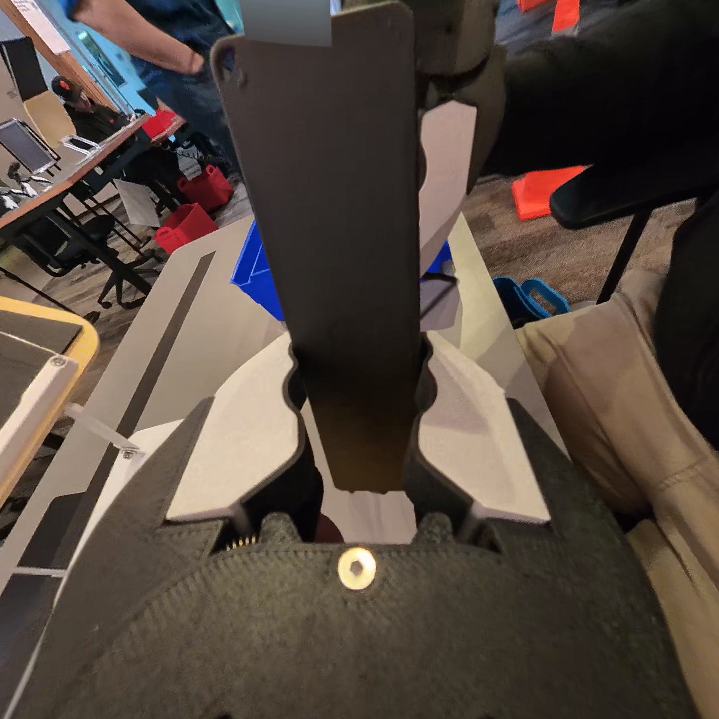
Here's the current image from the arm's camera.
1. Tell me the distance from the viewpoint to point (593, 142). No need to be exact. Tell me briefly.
Estimated at 11 in.
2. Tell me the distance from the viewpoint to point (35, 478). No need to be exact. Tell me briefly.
Estimated at 67 in.
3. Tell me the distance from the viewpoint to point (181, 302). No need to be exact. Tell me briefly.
Estimated at 27 in.
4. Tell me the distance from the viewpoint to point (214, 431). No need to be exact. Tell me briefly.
Estimated at 3 in.
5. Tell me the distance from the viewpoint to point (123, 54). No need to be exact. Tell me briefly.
Estimated at 174 in.
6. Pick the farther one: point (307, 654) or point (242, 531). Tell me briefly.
point (242, 531)
